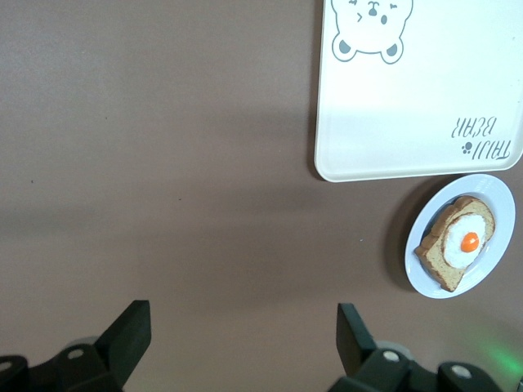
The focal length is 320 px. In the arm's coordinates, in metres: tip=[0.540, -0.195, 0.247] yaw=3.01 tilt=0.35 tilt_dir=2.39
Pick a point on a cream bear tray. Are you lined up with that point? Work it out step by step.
Cream bear tray: at (420, 97)
Where the gripper would land: (198, 194)
Gap right in the image ≈ 0.316 m
Gap up in the image ≈ 0.115 m
Image right, in the arm's axes = (cos(yaw), sin(yaw)) = (cos(3.01), sin(3.01)) = (-0.991, 0.131)
Image up, in the arm's axes = (-sin(yaw), cos(yaw)) = (-0.131, -0.991)
Move = gap right × image right + gap up × image up = 0.316 × (-0.991, 0.131) + 0.115 × (-0.131, -0.991) = (-0.328, -0.073) m
New position = tip + move = (0.540, -0.195) + (-0.328, -0.073) = (0.212, -0.268) m
Distance to move = √((-0.328)² + (-0.073)²) = 0.336 m
Lined up (within 0.02 m)? 0.336 ≥ 0.02, so no
